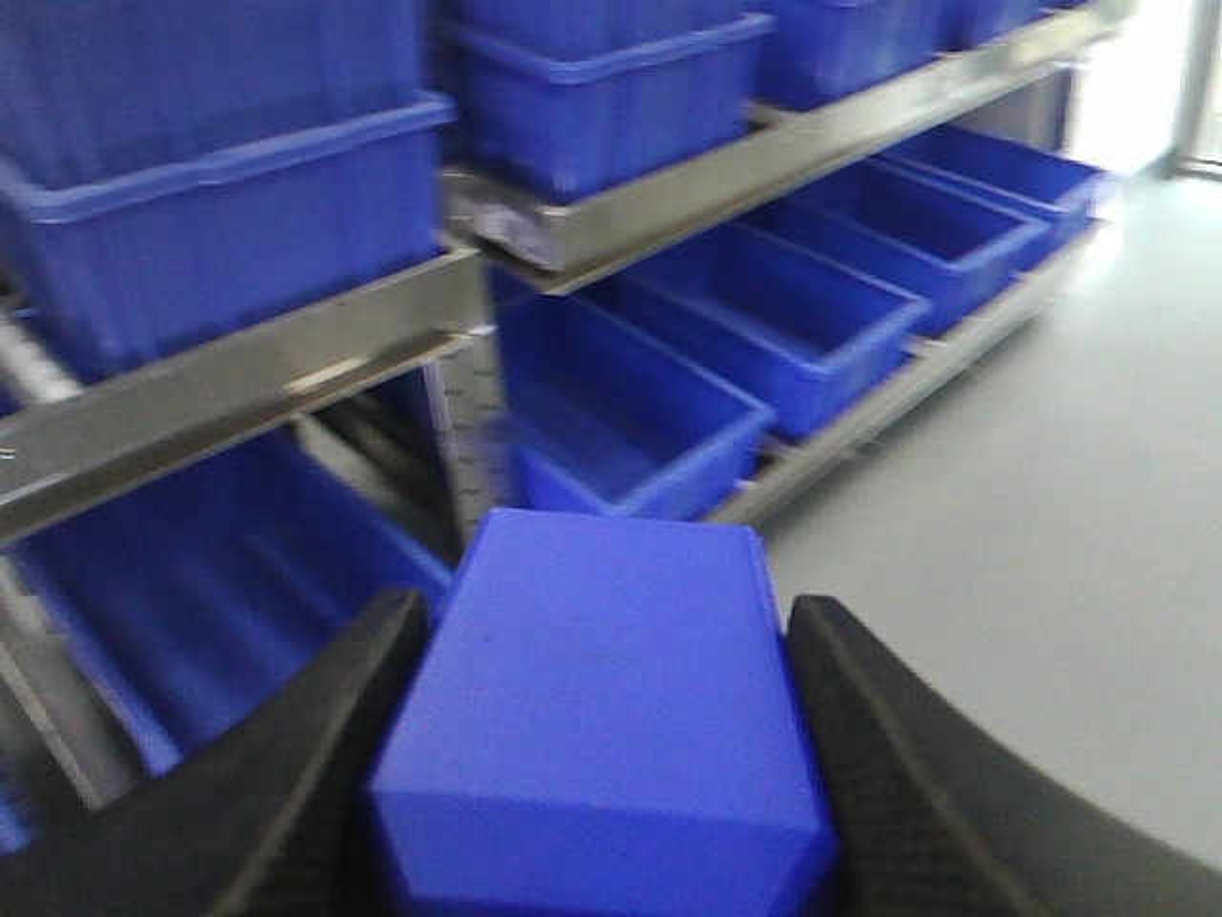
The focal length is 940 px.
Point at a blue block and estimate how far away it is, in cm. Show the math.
Pixel: (596, 753)
Endpoints: (401, 713), (797, 713)
Size in the image = 797 - 401 = 396 px
Actual size ≈ 4.1 cm
Depth = focal length × actual size / size in the image = 940 × 4.1 / 396 = 9.7 cm
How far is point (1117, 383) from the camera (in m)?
2.14
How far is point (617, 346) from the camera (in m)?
1.64
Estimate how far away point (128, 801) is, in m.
0.08
